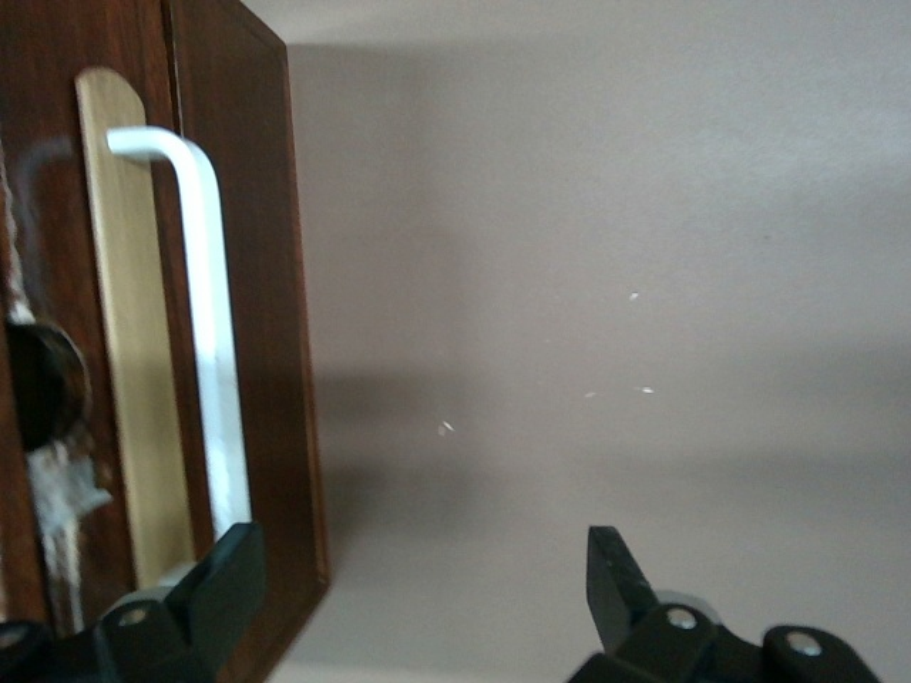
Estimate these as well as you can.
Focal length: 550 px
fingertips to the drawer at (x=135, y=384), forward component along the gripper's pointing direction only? approximately 3.0 cm
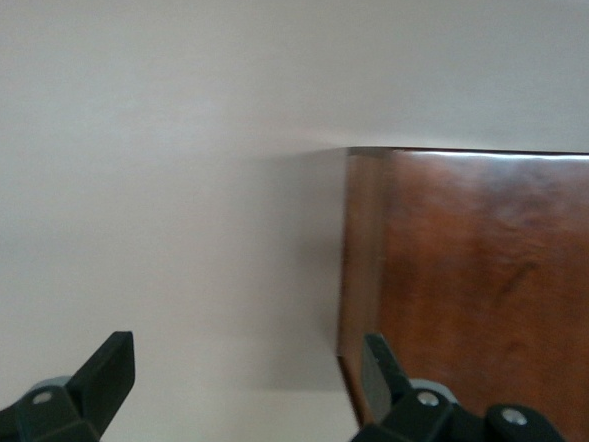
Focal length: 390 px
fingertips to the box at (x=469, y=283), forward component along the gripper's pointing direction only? approximately 23.9 cm
